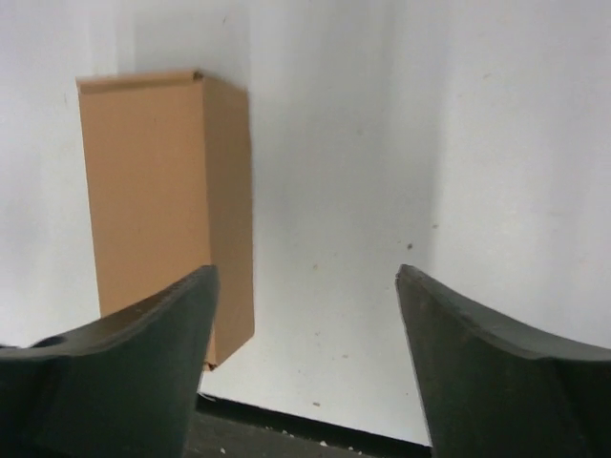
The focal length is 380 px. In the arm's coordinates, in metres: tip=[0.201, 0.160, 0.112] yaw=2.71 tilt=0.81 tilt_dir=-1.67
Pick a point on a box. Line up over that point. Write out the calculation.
Box: at (166, 135)
Going straight down, the gripper lands at: (358, 229)
Error right in the picture ≈ -0.104 m
Error up in the picture ≈ 0.058 m
Picture right, in the arm's axes = (cos(yaw), sin(yaw)) = (cos(2.71), sin(2.71)) = (-0.908, 0.418)
Picture up, in the arm's axes = (-sin(yaw), cos(yaw)) = (-0.418, -0.908)
Move = error right · picture right + error up · picture up = -0.104 · (-0.908, 0.418) + 0.058 · (-0.418, -0.908) = (0.070, -0.096) m
Target = tip + move = (0.201, 0.160) + (0.070, -0.096) = (0.271, 0.064) m
Distance to move = √(0.070² + (-0.096)²) = 0.119 m
Already lined up (within 0.02 m)? 0.119 ≥ 0.02, so no
